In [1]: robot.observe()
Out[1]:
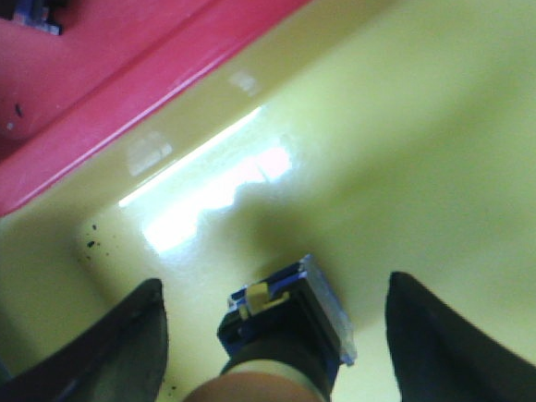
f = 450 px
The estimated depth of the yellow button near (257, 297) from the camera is 5.4 in.
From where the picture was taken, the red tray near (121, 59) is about 6.3 in away.
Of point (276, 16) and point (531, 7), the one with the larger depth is point (531, 7).
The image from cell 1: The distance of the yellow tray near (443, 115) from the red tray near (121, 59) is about 4.4 in.
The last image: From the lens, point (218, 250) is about 6.7 in away.
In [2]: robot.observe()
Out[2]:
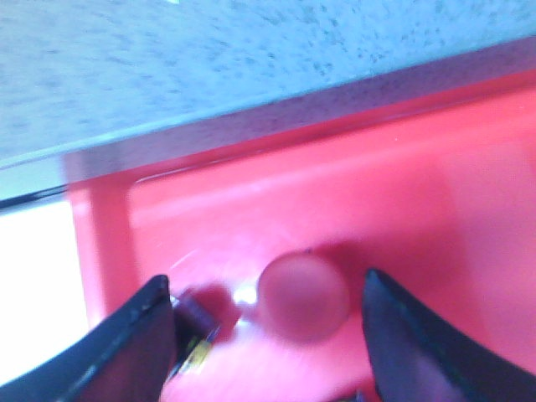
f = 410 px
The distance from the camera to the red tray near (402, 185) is 9.3 in.
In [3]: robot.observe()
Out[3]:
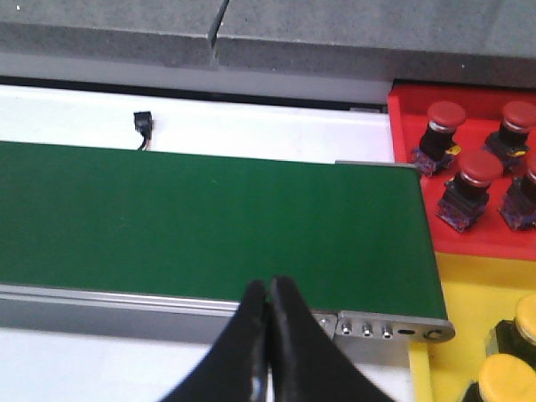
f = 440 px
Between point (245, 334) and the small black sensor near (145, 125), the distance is 18.8 in.
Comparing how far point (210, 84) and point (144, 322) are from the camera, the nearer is point (144, 322).
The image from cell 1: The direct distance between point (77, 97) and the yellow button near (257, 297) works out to 3.8 in.
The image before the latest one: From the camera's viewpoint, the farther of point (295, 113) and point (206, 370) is point (206, 370).
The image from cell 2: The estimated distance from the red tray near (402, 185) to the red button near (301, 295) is 4.3 in.
